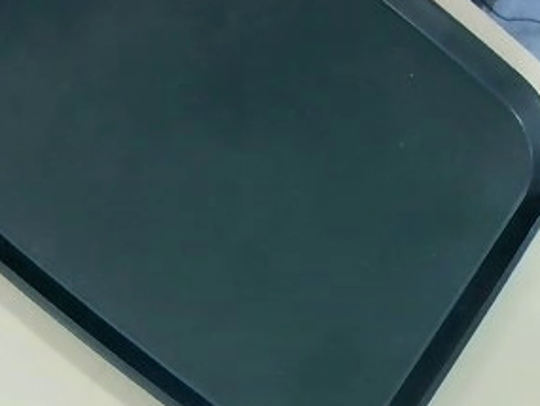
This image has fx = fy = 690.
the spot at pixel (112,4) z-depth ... 0.367 m
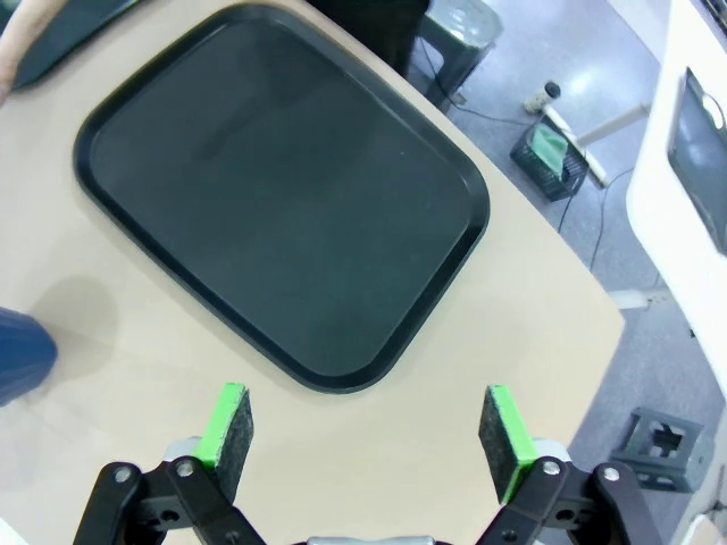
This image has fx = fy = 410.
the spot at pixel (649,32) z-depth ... 2.078 m
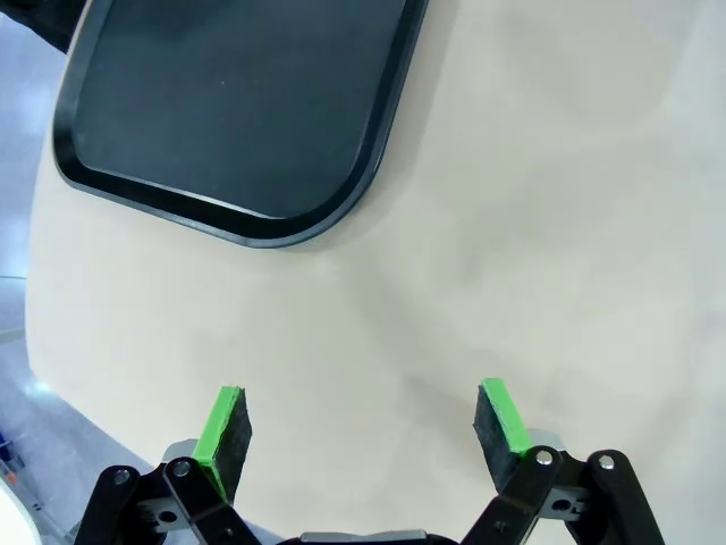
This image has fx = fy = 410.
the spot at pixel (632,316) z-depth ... 0.167 m
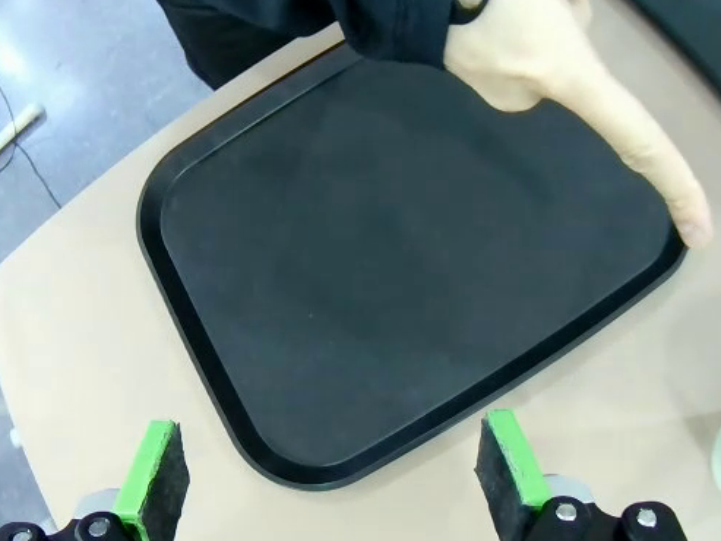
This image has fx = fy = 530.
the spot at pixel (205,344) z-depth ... 0.345 m
